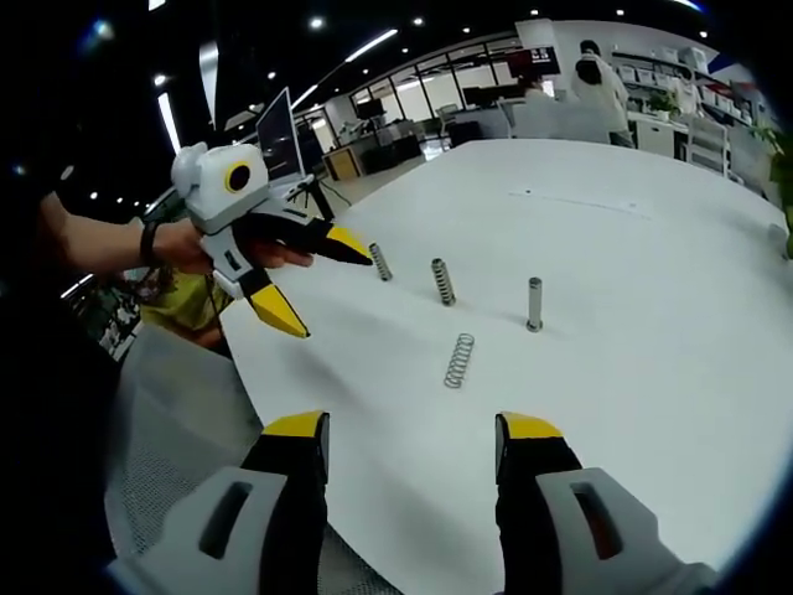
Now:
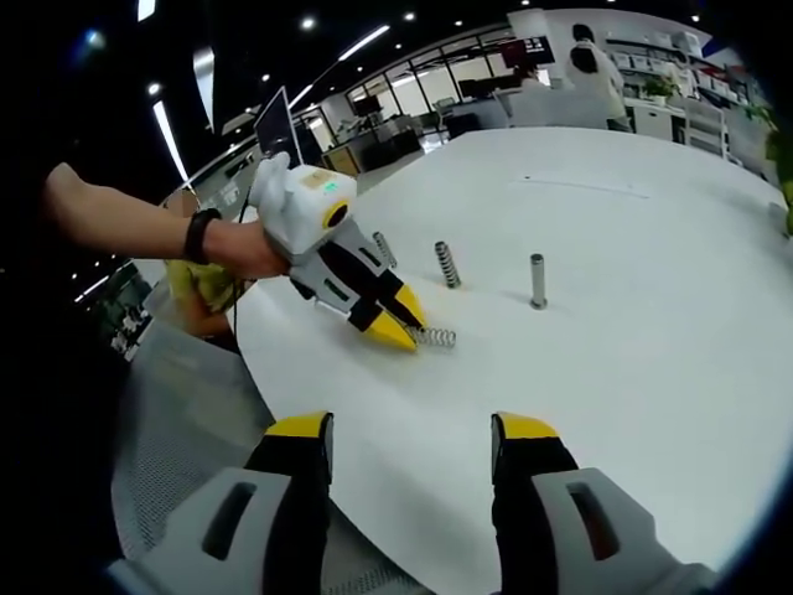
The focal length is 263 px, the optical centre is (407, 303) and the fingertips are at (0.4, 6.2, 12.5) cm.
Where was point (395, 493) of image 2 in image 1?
[389, 498]
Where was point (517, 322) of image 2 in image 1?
[513, 344]
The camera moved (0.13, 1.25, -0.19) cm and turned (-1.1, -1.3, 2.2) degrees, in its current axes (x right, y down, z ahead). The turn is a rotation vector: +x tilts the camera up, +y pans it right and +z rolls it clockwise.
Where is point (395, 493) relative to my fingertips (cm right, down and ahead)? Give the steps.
Match in image 1: (389, 498)
Lens distortion: too large to triangulate
Depth ≈ 16.2 cm
Right of the camera ≈ -0.9 cm
Down from the camera ≈ 14.5 cm
Offset = (right, down, depth) − fingertips = (-0.9, 14.5, 16.2) − (0.4, 6.2, 12.5) = (-1.3, 8.3, 3.7) cm
If I closed now, would that point be between the fingertips? no
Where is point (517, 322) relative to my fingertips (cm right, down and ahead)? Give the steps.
Match in image 1: (513, 344)
Lens distortion: too large to triangulate
Depth ≈ 23.5 cm
Right of the camera ≈ 10.4 cm
Down from the camera ≈ 1.9 cm
Offset = (right, down, depth) − fingertips = (10.4, 1.9, 23.5) − (0.4, 6.2, 12.5) = (10.0, -4.3, 11.0) cm
If I closed now, would that point be between the fingertips? no
